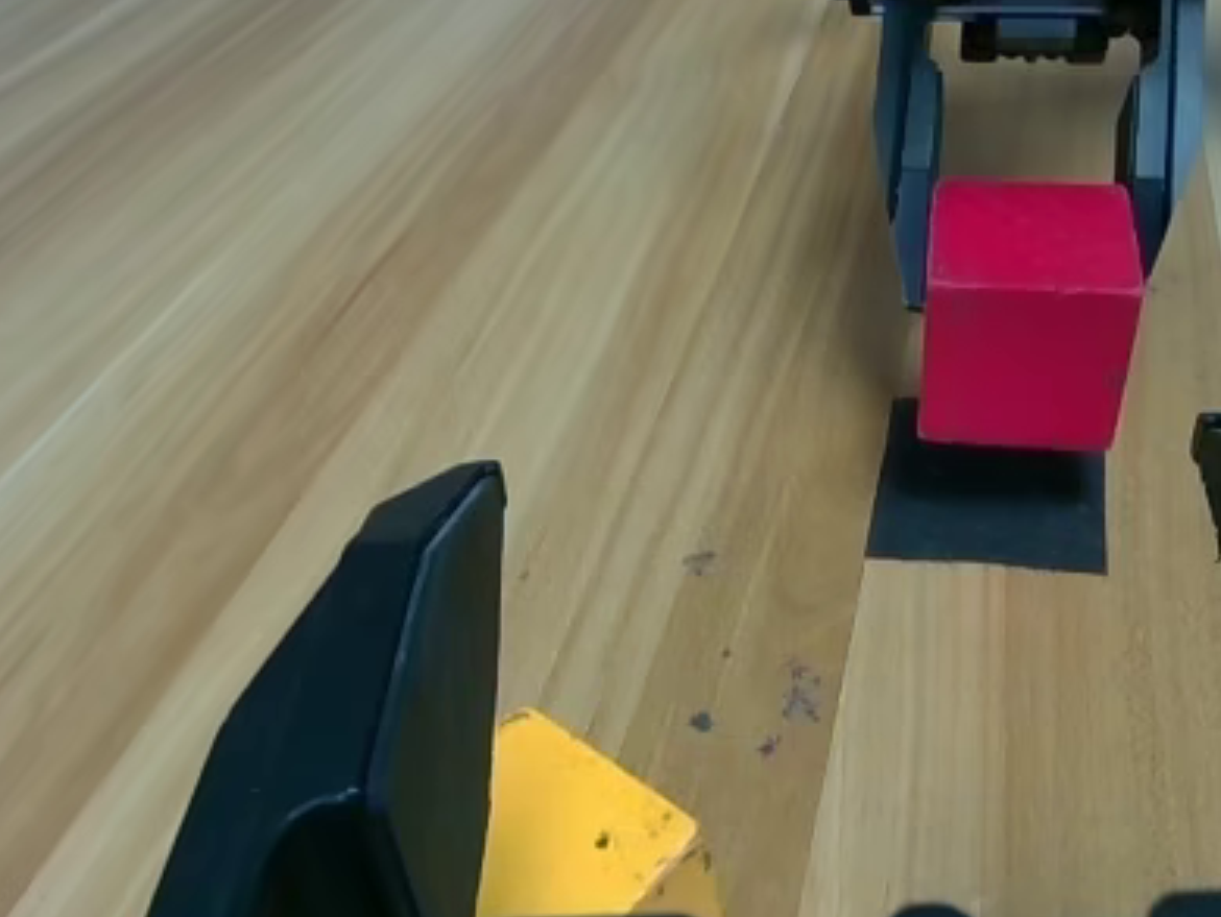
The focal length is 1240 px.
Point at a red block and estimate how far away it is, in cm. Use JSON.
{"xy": [1031, 283], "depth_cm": 23.3}
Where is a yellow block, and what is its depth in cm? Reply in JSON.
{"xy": [587, 840], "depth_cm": 17.1}
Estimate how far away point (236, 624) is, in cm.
26.7
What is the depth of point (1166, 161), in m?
0.260
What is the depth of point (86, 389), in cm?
34.6
